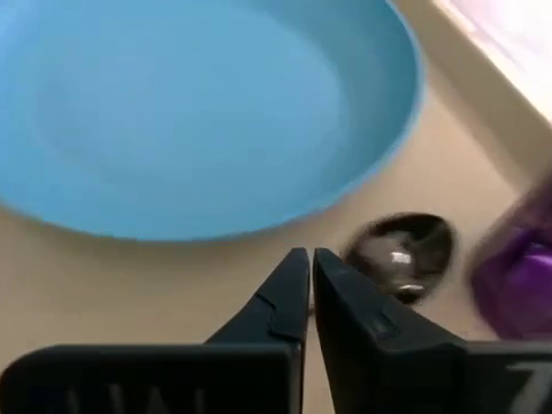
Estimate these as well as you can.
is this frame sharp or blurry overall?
fairly blurry
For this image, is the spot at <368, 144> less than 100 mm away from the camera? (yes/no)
No.
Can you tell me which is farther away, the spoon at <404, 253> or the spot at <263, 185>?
The spot at <263, 185>.
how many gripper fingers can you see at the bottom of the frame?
two
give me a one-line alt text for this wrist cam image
A black gripper points toward a dark, shiny spoon-like object beside a blue dish, with a shiny purple item at the right edge.
